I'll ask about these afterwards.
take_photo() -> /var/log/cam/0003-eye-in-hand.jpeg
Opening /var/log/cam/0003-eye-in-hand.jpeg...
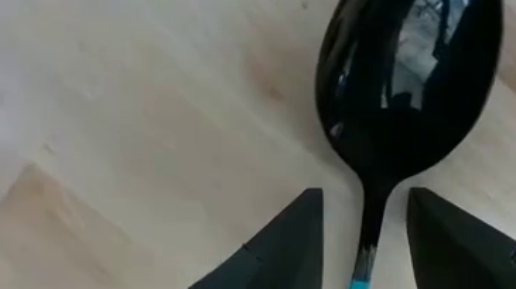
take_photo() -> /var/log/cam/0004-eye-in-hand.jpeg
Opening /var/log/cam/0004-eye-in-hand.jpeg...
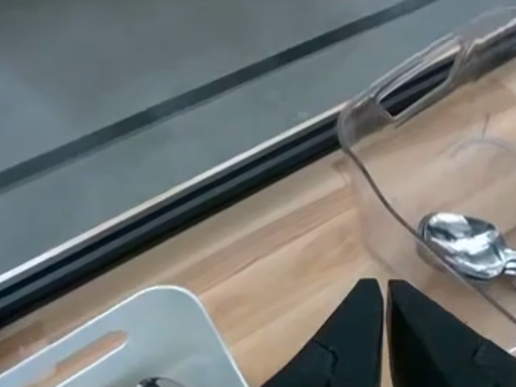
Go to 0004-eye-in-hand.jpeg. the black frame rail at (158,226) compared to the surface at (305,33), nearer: the black frame rail at (158,226)
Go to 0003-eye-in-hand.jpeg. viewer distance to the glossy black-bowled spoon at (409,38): 77 millimeters
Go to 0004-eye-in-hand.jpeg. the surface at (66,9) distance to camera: 2200 millimeters
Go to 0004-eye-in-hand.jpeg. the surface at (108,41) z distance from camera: 2014 millimeters
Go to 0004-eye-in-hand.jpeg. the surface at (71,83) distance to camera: 1899 millimeters
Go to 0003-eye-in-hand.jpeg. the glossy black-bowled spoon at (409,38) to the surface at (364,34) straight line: 8 millimeters
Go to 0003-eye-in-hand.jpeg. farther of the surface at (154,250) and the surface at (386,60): the surface at (154,250)
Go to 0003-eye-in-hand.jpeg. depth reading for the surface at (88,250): 107 millimeters
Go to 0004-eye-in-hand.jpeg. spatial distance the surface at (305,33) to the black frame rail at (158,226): 1653 millimeters
